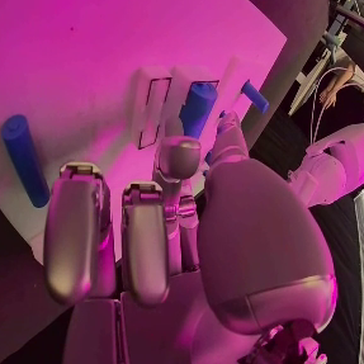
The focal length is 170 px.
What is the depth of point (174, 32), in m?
0.102
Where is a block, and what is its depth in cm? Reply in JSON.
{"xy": [199, 104], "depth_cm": 13.2}
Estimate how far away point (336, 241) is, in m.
1.440
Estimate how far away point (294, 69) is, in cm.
46.2
